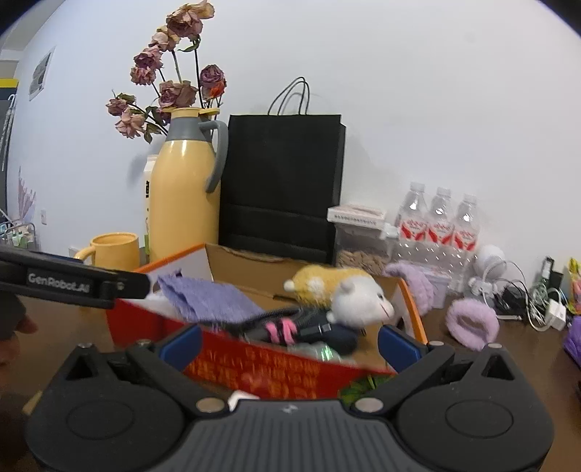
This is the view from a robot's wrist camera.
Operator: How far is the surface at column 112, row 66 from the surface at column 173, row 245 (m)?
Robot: 0.956 m or so.
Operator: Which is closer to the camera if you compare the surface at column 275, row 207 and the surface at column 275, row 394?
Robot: Going with the surface at column 275, row 394.
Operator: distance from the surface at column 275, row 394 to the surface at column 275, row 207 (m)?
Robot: 0.397 m
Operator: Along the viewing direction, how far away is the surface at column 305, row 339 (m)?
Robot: 0.228 m from the camera.
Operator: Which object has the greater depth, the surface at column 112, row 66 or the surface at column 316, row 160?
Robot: The surface at column 112, row 66, I'd say.
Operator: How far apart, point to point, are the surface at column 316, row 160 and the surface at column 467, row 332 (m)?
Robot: Approximately 0.399 m.
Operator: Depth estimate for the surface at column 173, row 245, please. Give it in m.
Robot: Roughly 0.444 m from the viewpoint.
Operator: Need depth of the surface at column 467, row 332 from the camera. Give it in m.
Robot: Approximately 0.332 m.
